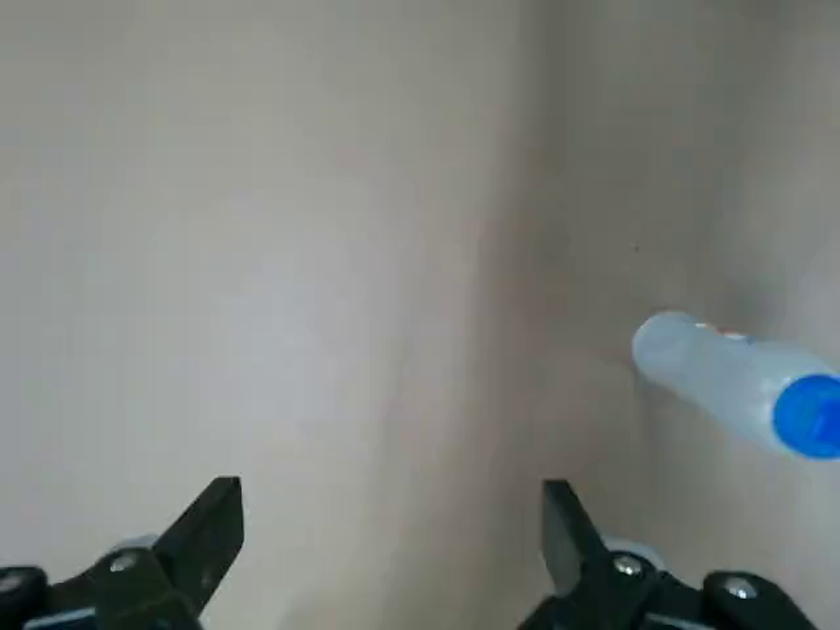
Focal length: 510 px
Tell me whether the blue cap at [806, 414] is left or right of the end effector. right
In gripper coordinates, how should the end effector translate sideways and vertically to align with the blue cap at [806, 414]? Right by 274 millimeters, then down by 39 millimeters.
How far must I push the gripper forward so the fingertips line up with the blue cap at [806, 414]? Roughly 199 millimeters.
